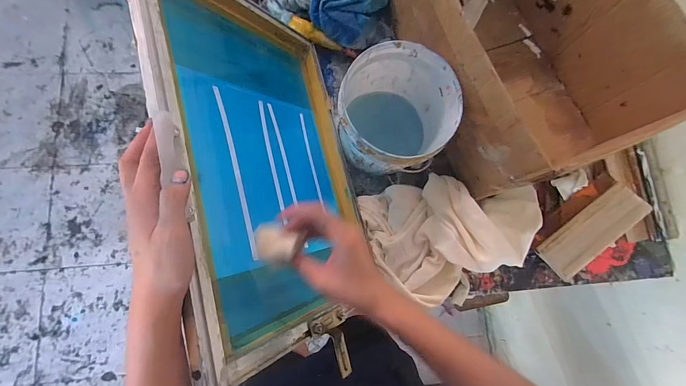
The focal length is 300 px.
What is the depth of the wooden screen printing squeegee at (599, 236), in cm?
67.7
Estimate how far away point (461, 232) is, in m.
0.56
